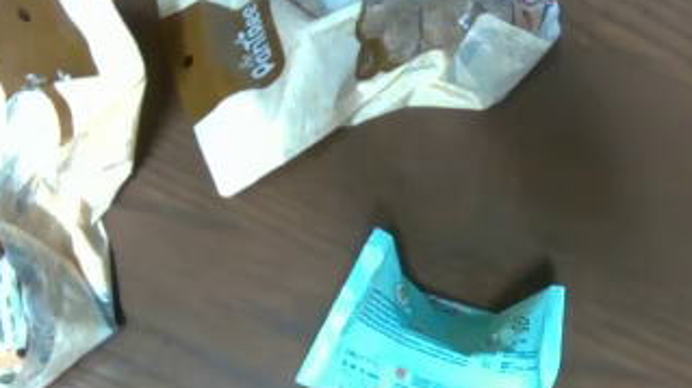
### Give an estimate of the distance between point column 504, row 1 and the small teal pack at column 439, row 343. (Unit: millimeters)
195 mm

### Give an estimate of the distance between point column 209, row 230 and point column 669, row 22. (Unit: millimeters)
299 mm

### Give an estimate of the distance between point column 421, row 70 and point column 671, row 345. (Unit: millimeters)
204 mm

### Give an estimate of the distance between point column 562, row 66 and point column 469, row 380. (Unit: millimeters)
201 mm

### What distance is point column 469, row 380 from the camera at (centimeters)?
32.2 cm

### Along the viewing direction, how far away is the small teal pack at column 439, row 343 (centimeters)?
32.4 cm

